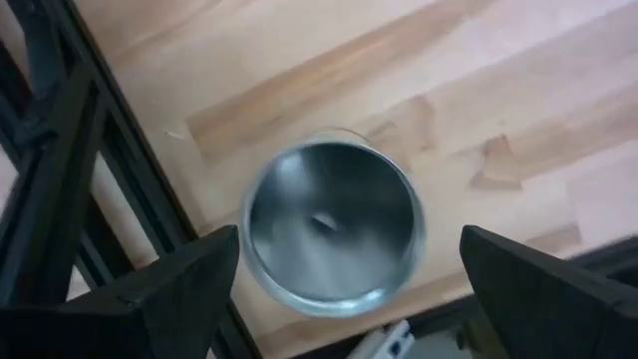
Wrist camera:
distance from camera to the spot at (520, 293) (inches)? 3.1 in
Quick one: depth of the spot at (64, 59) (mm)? 191 mm
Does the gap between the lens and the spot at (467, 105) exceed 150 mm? yes
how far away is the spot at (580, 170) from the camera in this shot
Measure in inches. 8.5 in
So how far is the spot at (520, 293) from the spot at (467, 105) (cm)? 15.8 cm
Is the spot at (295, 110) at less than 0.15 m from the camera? no
